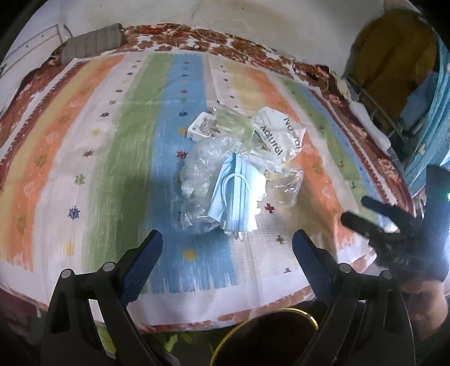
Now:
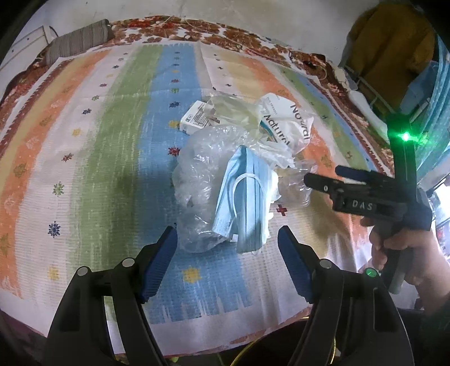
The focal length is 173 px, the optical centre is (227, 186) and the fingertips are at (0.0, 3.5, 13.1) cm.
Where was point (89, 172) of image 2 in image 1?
[108, 166]
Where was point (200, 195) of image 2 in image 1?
[201, 189]
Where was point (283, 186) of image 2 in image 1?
[272, 188]
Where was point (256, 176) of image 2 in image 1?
[242, 176]
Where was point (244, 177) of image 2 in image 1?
[233, 176]
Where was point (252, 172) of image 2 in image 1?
[239, 173]
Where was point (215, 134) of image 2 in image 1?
[214, 143]
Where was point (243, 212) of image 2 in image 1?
[231, 204]
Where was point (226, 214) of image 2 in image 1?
[219, 204]
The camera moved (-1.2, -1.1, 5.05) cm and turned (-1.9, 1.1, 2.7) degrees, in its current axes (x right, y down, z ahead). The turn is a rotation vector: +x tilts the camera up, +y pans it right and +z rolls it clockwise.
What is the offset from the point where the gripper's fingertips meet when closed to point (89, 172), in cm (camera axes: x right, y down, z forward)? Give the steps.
Same point in image 1: (108, 166)
Lens distortion: too large to triangulate
Depth ≈ 19.0 cm
Right of the camera ≈ -20.1 cm
Down from the camera ≈ -2.0 cm
Offset = (right, down, depth) − fingertips = (-20.1, -2.0, 19.0) − (0.0, 3.5, 13.1) = (-20.1, -5.5, 5.9) cm
If I closed now, would that point be between the fingertips? no
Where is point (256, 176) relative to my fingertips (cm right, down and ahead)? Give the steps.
Same point in image 1: (242, 176)
Lens distortion: small
Without the rotation = (242, 176) rotated by (1.9, -1.1, -2.7) degrees = (238, 170)
Shift in x = 238 − 256 = -18 px
Pixels from centre = 238 − 227 = 11 px
Depth = (focal length × move right − pixels from centre × move ahead) / shift = (173 × (-1.2) − 11 × 5.05) / (-18) = (-207.6 − 55.55) / (-18) = -263.15 / (-18) = 14.6 cm
Right of the camera = (x − centre x) × depth / focal length = (256 − 227) × 14.6 / 173 = 2.4 cm
Down from the camera = (y − centre y) × depth / focal length = (176 − 186) × 14.6 / 173 = -0.8 cm
Offset = (right, down, depth) − fingertips = (2.4, -0.8, 14.6) − (0.0, 3.5, 13.1) = (2.4, -4.3, 1.5) cm
If I closed now, would that point be between the fingertips? no
